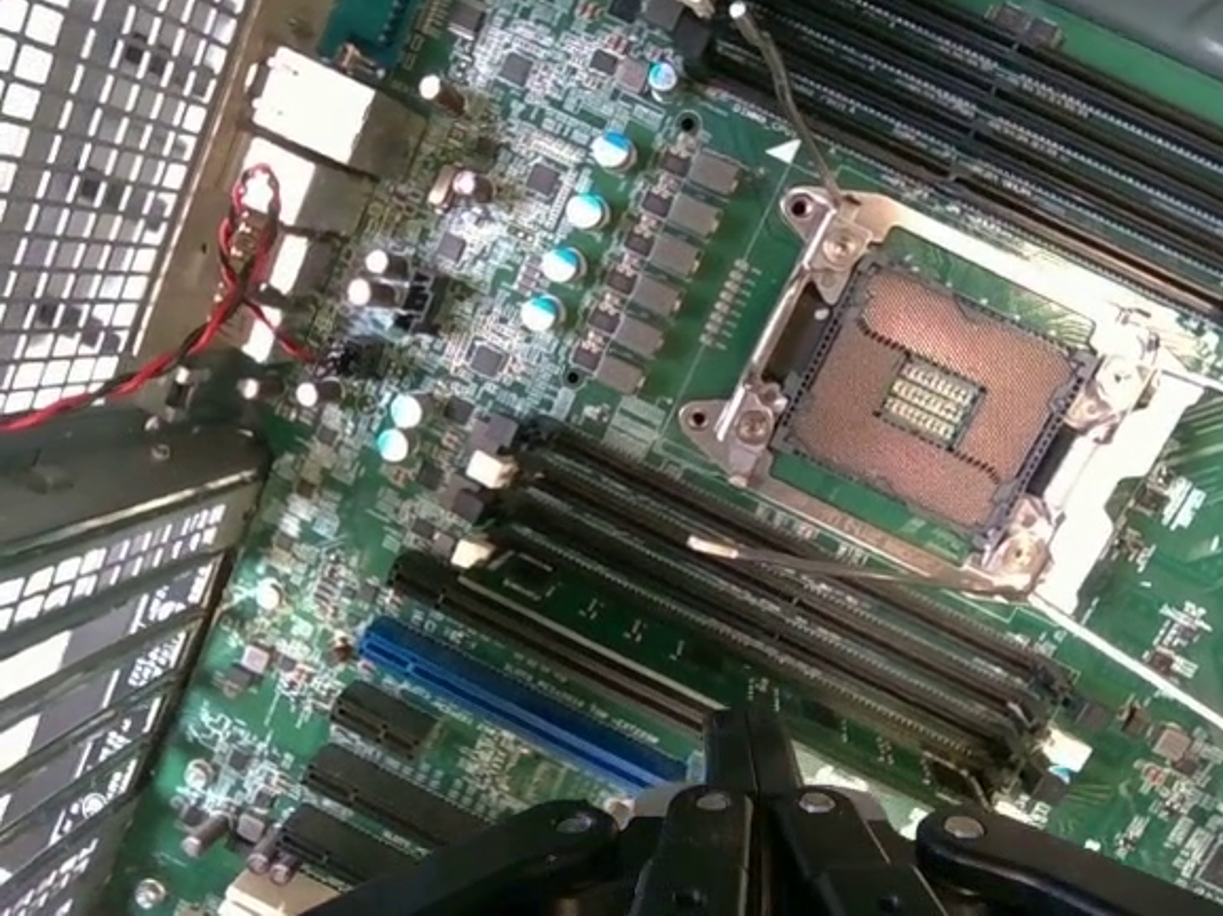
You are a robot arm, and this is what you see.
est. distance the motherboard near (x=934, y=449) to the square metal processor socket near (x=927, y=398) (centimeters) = 1.2
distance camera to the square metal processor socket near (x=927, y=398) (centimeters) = 19.9
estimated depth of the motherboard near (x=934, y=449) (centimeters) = 19.9
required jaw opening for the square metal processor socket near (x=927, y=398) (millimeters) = 59
